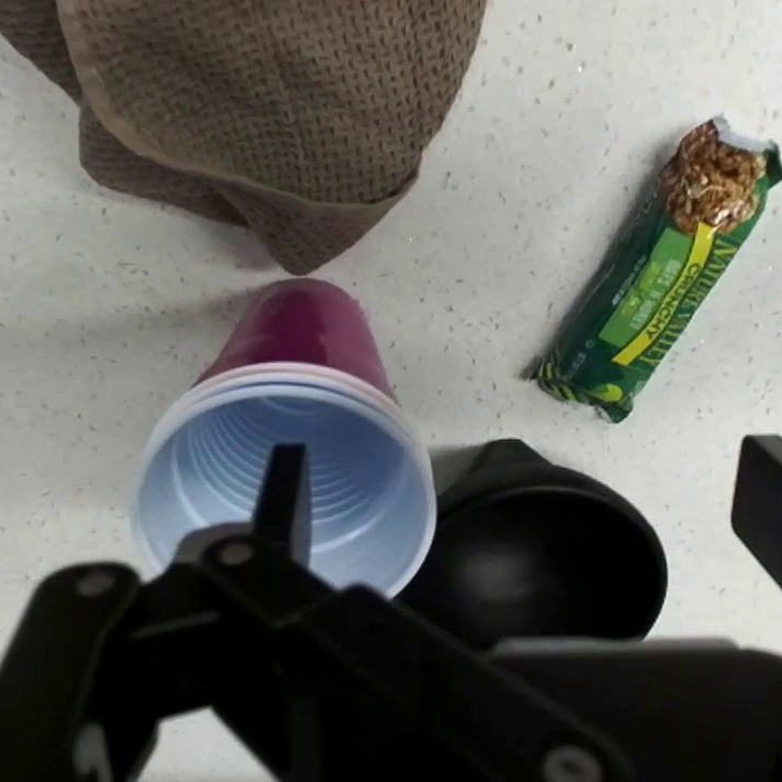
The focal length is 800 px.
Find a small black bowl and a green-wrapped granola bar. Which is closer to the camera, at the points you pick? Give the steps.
Small black bowl: pixel (543, 568), depth ≈ 38.7 cm
Green-wrapped granola bar: pixel (693, 224), depth ≈ 31.3 cm
Depths: 31.3 < 38.7
Answer: green-wrapped granola bar
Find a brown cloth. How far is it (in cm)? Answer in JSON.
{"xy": [263, 104], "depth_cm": 26.3}
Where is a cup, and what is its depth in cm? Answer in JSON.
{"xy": [292, 387], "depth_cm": 21.4}
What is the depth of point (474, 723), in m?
0.076
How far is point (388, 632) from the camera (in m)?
0.092
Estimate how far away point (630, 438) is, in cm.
39.0
